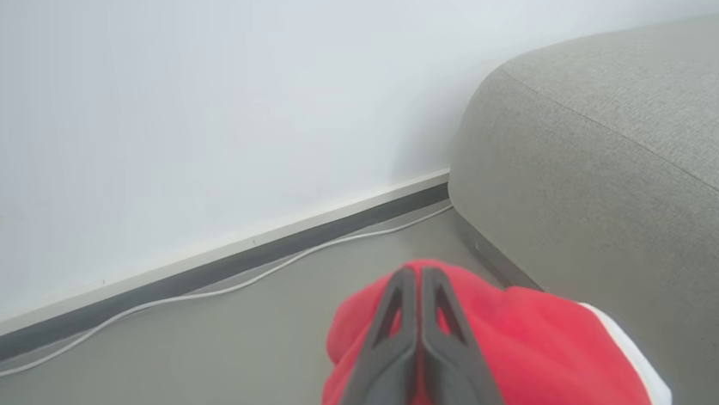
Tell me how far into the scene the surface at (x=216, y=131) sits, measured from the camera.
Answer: 598 mm
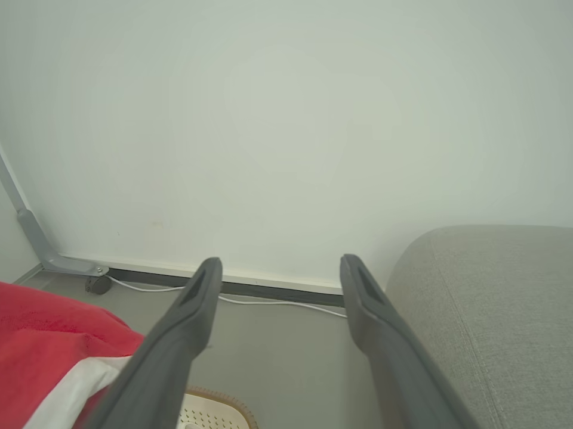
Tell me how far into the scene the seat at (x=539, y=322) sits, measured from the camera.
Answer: 269 mm
